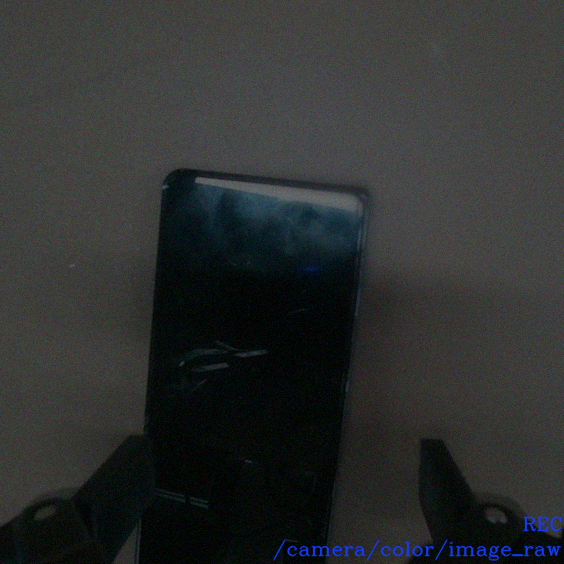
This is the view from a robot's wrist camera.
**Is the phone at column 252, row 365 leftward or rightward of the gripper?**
left

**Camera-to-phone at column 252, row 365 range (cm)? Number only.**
15.9

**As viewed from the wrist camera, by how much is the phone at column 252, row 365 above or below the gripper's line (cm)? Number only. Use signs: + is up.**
3.2

